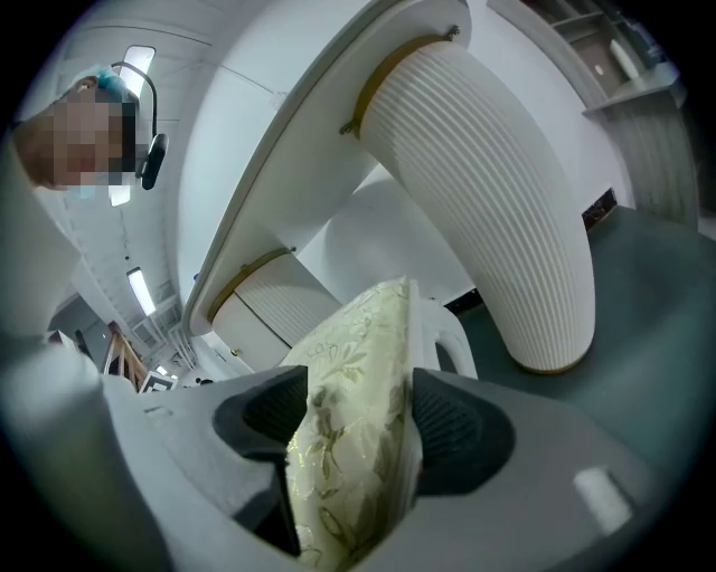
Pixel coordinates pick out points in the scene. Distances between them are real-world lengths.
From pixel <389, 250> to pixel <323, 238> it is 29 centimeters.
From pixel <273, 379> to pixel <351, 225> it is 67 centimeters.
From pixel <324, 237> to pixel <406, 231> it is 35 centimeters.
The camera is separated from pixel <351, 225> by 67 centimeters.
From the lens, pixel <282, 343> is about 40 centimeters away.
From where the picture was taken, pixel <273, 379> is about 7 centimeters away.
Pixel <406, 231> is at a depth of 62 centimeters.
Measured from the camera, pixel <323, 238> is 73 centimeters away.
